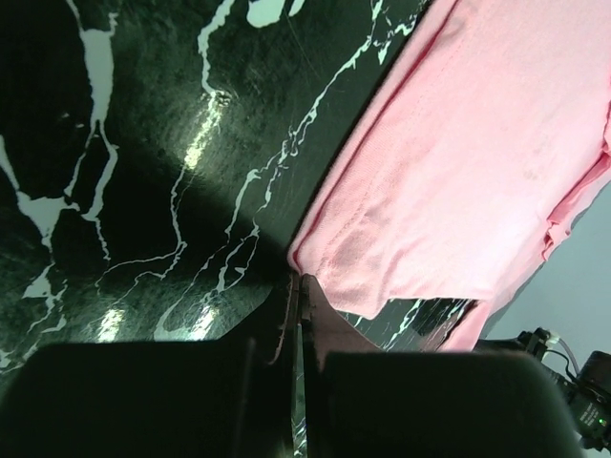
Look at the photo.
1. How far away does point (390,234) sit from the point where this was shot? No need to be exact. Reply in plain English.
The depth of point (390,234) is 19 cm.
2. Which is closer: point (463,108), point (227,26)? Reply in plain English.
Between point (463,108) and point (227,26), the one closer to the camera is point (227,26).
3. I need to know which of point (405,85) and point (28,102) is farther from the camera. Reply in plain English.
Of point (405,85) and point (28,102), the more remote from the camera is point (405,85).
4. Give the depth of point (115,430) relative to the camera. No need to be exact. Reply in plain English.
Looking through the camera, point (115,430) is about 3 cm away.
